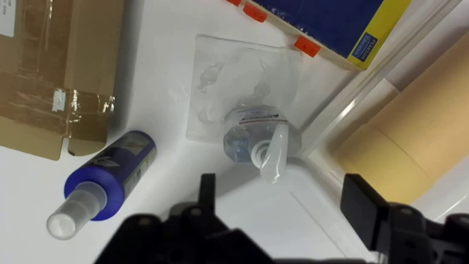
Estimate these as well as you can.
the white lid near (84, 203) depth (from camera) - 0.232 m
the white lid near (84, 203) len - 0.051 m
the white lid near (84, 203) measured width - 0.022 m
